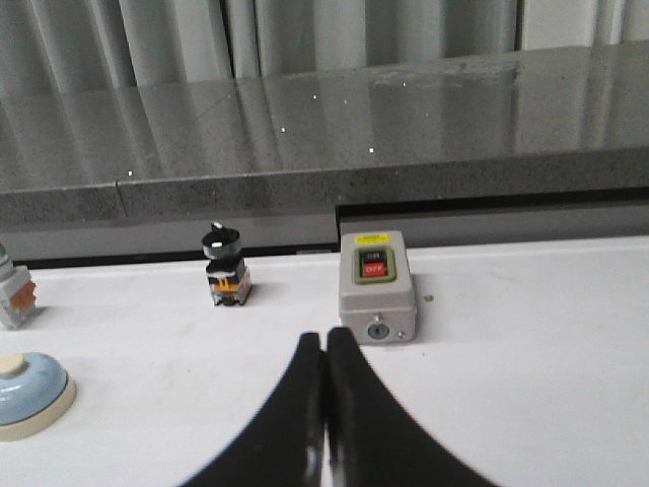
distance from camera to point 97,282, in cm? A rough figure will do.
54 cm
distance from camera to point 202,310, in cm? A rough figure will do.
46 cm
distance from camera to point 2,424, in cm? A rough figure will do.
34 cm
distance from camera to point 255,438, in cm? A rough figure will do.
7 cm
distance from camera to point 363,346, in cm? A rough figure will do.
39 cm
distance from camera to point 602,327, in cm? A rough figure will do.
38 cm
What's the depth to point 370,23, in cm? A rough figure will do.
105 cm
